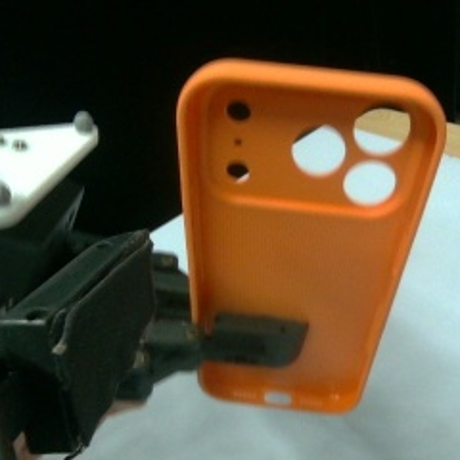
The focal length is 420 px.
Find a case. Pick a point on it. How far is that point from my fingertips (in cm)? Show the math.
Where the fingertips would meet: pixel (319, 253), depth ≈ 11.2 cm
Case: pixel (303, 259), depth ≈ 15.1 cm
Forward = object depth - fingertip depth = 15.1 - 11.2 = 3.9 cm
Right of the fingertips ≈ -0.3 cm
Down from the fingertips ≈ 0.5 cm
Distance = √(forward² + right² + down²) = √(3.9² + (-0.3)² + 0.5²) = 3.9 cm
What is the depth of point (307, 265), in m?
0.15
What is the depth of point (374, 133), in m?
0.59
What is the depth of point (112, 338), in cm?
7.2
